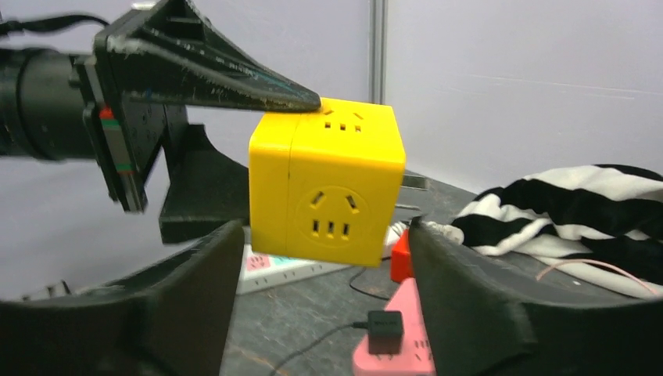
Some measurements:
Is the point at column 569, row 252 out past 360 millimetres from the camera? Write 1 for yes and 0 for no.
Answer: 1
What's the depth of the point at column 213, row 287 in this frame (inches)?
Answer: 4.4 inches
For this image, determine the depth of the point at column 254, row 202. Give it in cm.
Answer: 13.5 centimetres
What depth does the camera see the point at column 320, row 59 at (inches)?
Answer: 28.3 inches
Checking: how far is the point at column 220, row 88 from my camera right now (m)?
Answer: 0.135 metres
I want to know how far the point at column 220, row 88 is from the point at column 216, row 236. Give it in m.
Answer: 0.060 metres
